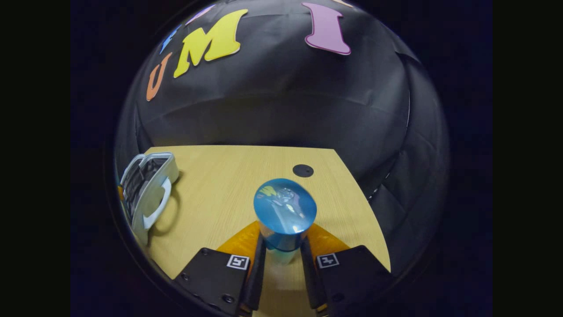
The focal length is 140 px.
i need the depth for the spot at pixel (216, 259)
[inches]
The distance between the lens and the spot at pixel (216, 259) is 2.7 inches.
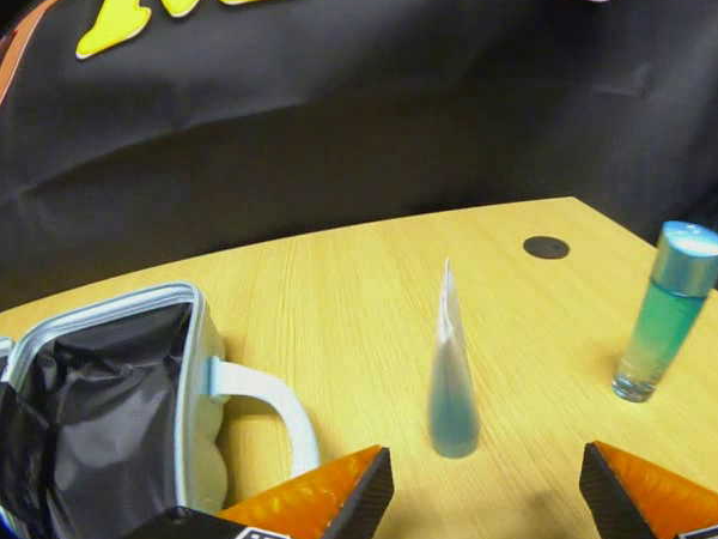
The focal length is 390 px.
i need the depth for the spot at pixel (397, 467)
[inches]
The distance between the lens and the spot at pixel (397, 467) is 7.6 inches.
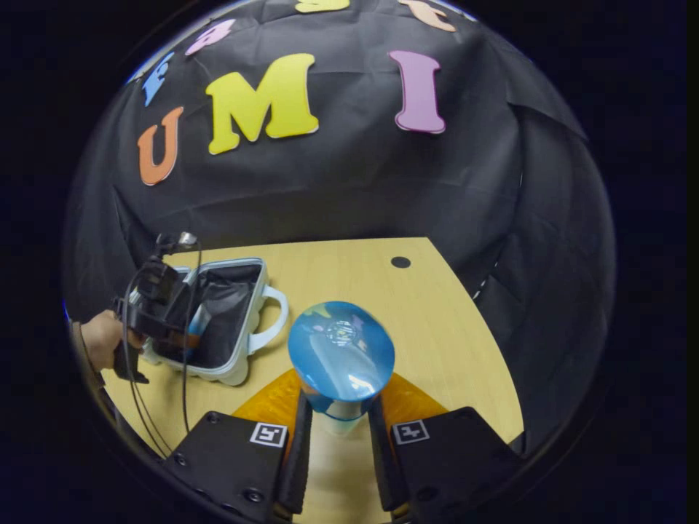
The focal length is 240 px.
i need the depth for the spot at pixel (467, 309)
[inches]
The distance between the lens and the spot at pixel (467, 309) is 20.0 inches.
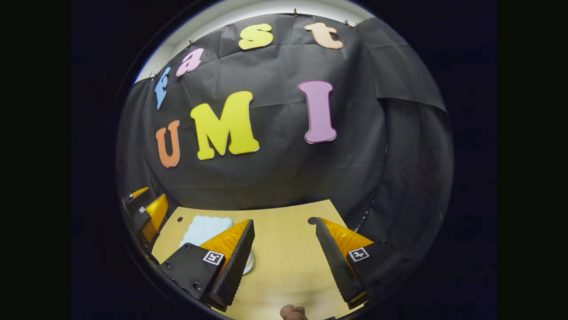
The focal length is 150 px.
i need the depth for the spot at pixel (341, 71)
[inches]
The distance between the lens and the spot at pixel (341, 71) is 20.0 inches.
